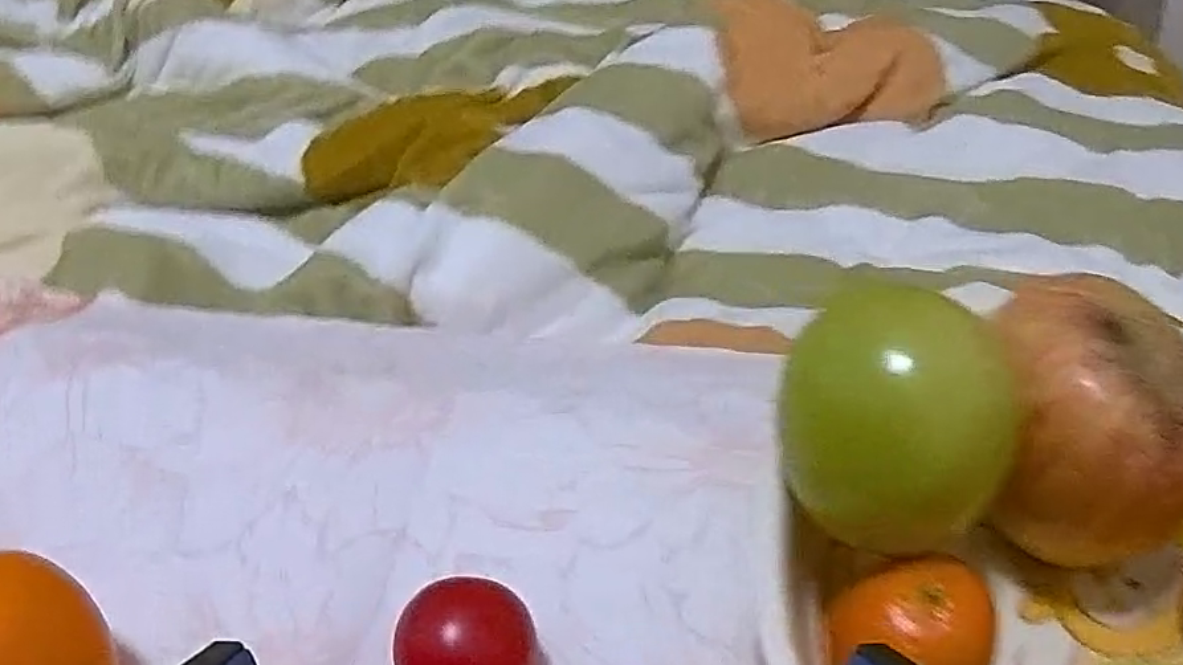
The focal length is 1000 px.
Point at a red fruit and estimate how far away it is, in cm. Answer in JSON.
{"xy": [465, 651], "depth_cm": 20.2}
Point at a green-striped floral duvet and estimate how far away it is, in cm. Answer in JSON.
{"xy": [465, 134], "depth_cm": 66.6}
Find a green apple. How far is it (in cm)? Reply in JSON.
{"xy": [898, 417], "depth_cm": 18.5}
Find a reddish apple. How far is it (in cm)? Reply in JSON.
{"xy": [1114, 432], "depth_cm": 18.9}
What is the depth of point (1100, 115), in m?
0.747
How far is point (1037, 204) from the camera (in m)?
0.659
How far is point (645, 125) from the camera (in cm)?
66.2
